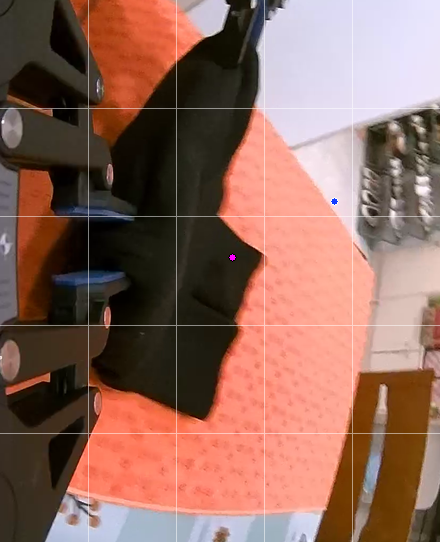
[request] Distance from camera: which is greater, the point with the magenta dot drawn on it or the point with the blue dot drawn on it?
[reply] The point with the blue dot drawn on it.
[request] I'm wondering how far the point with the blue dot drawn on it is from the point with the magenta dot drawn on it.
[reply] 217.8 centimetres.
